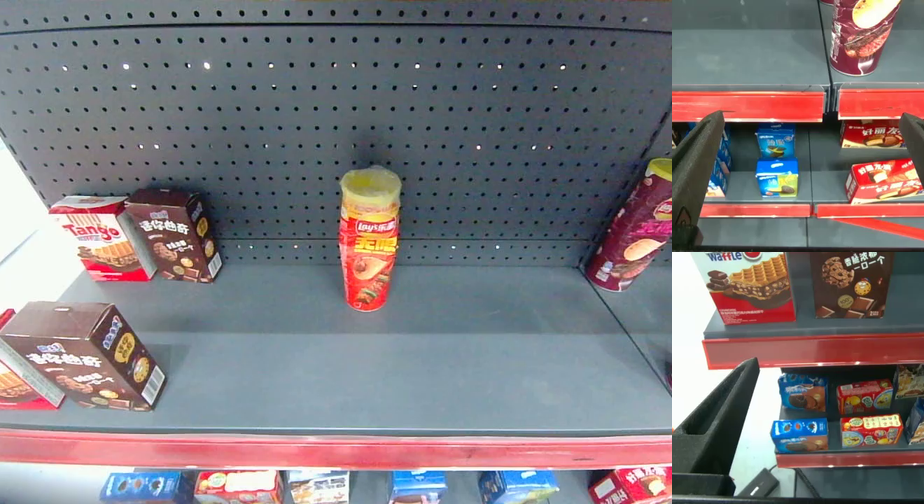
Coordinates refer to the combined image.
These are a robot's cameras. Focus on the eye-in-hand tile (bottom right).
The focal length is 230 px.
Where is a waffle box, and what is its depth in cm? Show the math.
Location: (749, 283)
Edge pixels: (707, 288), (789, 284)
Apparent span = √((789 − 707)² + (288 − 284)²) = 82 px
Physical span ≈ 9.7 cm
Distance = focal length × physical span / apparent span = 230 × 9.7 / 82 = 27.2 cm
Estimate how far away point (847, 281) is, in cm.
26.9
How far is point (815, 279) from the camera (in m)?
0.267
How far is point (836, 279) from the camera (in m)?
0.267
